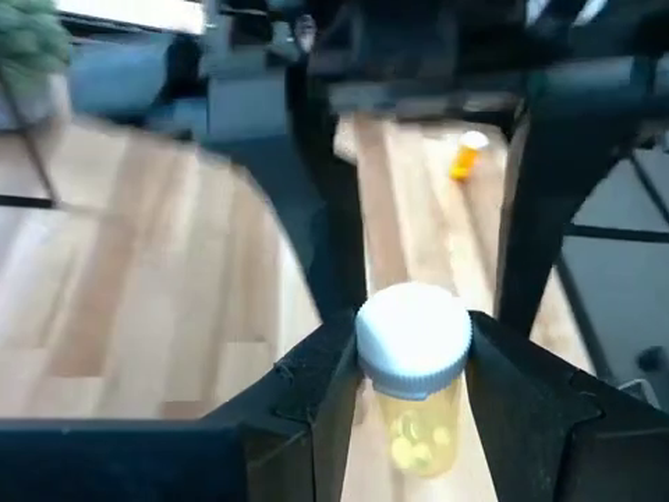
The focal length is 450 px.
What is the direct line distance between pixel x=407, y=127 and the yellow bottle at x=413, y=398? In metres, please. Somewhere around 0.556 m.
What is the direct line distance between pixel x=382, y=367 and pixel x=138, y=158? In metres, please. Somewhere around 0.466 m.
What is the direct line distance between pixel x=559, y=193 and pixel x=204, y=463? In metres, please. Somewhere around 0.123 m.
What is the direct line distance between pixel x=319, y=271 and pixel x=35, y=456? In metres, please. Somewhere around 0.113 m.
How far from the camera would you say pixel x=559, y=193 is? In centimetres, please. Close to 12.6 cm.
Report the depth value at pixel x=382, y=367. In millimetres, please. It's 93 mm away.
